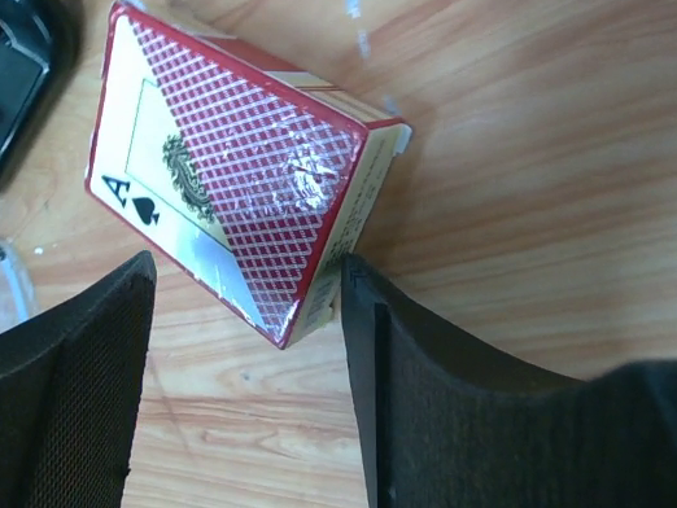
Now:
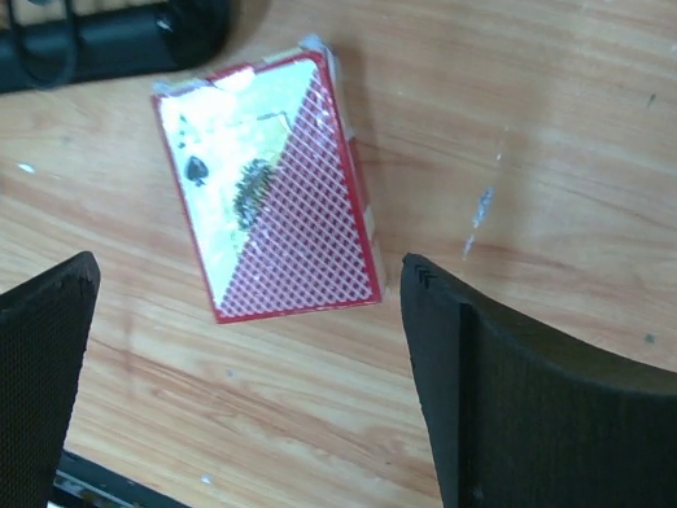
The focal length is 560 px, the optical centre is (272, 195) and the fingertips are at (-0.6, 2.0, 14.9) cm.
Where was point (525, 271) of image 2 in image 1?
[443, 25]
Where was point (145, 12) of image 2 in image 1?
out of view
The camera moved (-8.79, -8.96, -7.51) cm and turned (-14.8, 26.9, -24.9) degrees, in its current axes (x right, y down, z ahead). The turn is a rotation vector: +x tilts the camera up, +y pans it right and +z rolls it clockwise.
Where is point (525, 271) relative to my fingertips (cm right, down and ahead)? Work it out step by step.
Match in image 1: (443, 25)
Lens distortion: small
Without the rotation = (443, 25) rotated by (14.8, -26.9, 24.9) degrees = (275, -93)
Disparity in y = -93 - 271 = -364 px
Pixels from centre = -93 - 195 = -288 px
Depth = (focal length * move down - pixels from centre * move ahead) / disparity = (560 * (-8.96) - (-288) * (-7.51)) / (-364) = (-5017.6 - 2162.88) / (-364) = -7180.48 / (-364) = 19.7 cm
Right of the camera = (x - centre x) * depth / focal length = (525 - 272) * 19.7 / 560 = 8.9 cm
Down from the camera = (y - centre y) * depth / focal length = (271 - 195) * 19.7 / 560 = 2.7 cm
Offset = (right, down, depth) - fingertips = (8.9, 2.7, 19.7) - (-0.6, 2.0, 14.9) = (9.5, 0.7, 4.8) cm
If I closed now, would that point be between the fingertips? no
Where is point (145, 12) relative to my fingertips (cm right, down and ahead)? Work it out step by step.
Match in image 1: out of view, so can't triangulate
Depth: about 19.2 cm
Right of the camera = (x - centre x) * depth / focal length = (145 - 272) * 19.2 / 560 = -4.4 cm
Down from the camera = (y - centre y) * depth / focal length = (12 - 195) * 19.2 / 560 = -6.3 cm
Offset = (right, down, depth) - fingertips = (-4.4, -6.3, 19.2) - (-0.6, 2.0, 14.9) = (-3.8, -8.3, 4.3) cm
If I closed now, would that point be between the fingertips? no
